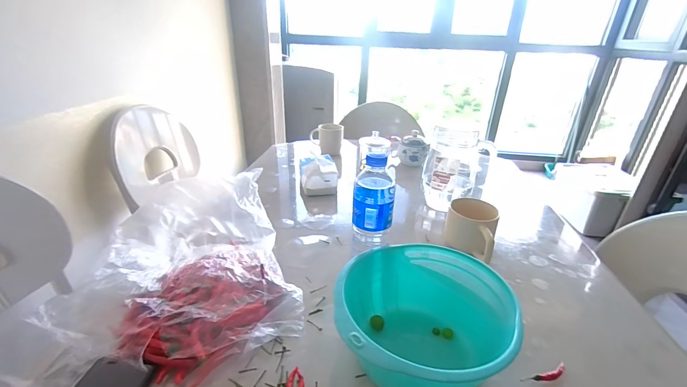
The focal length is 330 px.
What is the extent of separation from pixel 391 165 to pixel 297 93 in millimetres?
1584

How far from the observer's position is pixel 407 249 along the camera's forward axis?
0.492 metres

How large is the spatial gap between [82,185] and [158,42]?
705mm

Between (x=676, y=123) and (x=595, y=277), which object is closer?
(x=595, y=277)

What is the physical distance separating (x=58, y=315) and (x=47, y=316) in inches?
0.52

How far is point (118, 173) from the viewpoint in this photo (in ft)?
3.487

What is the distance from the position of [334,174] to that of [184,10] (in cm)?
120.6

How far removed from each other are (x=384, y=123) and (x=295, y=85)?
1.333 m

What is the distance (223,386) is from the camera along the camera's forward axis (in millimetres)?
387

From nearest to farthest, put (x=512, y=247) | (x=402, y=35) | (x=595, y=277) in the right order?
1. (x=595, y=277)
2. (x=512, y=247)
3. (x=402, y=35)

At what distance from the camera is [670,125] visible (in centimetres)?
172.1

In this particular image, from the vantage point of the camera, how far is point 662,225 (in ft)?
2.309

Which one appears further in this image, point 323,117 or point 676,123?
point 323,117

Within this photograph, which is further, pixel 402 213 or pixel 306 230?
pixel 402 213

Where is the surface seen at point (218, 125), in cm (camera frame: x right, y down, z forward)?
(-71.4, -39.1, 186.8)

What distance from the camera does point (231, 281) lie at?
451 mm

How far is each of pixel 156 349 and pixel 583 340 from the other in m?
0.570

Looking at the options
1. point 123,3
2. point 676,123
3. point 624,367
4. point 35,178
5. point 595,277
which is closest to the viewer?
point 624,367

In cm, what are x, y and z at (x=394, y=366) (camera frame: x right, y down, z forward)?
(4.9, 16.6, 31.5)

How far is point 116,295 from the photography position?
41.6cm

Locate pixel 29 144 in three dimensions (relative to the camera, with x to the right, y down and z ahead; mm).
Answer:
(-859, -134, 893)

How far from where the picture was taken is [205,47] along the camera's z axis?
167.4cm

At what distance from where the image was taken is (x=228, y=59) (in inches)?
74.90
